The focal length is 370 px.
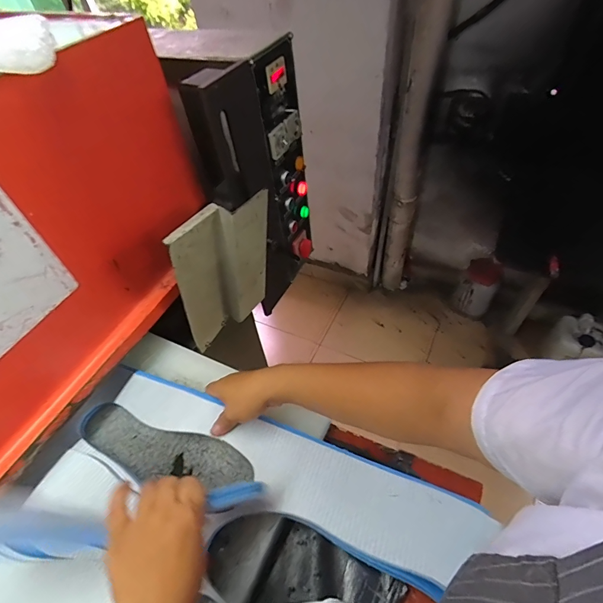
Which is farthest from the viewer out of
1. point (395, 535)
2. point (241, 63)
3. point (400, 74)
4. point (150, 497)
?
point (400, 74)

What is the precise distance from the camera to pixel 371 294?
6.613ft

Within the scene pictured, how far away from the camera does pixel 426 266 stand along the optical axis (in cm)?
199.6

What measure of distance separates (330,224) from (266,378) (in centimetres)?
141.9

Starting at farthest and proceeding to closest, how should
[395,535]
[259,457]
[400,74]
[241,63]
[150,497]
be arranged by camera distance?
[400,74], [241,63], [259,457], [395,535], [150,497]

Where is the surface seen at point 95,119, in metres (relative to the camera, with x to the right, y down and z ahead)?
(-0.243, -0.215, 0.434)

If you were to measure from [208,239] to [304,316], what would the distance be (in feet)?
4.78

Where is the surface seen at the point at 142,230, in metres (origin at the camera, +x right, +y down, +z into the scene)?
(-0.235, -0.105, 0.542)

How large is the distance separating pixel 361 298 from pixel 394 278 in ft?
0.68

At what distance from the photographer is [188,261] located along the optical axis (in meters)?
0.53

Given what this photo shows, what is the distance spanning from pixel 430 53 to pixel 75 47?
1.05 meters

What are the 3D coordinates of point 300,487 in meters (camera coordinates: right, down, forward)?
(-0.002, 0.228, 0.451)

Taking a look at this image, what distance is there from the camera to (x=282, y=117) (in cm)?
66.1

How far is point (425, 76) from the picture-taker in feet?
3.79

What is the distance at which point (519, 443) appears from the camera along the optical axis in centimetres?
27.8

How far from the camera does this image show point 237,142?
590 millimetres

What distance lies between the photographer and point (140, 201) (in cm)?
52.4

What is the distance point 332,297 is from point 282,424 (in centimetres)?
150.3

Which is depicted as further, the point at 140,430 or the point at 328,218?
the point at 328,218

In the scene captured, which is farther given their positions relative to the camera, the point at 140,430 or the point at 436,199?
the point at 436,199

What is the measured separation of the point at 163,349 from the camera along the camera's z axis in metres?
0.63

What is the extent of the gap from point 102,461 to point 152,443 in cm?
6.4

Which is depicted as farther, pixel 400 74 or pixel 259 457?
pixel 400 74
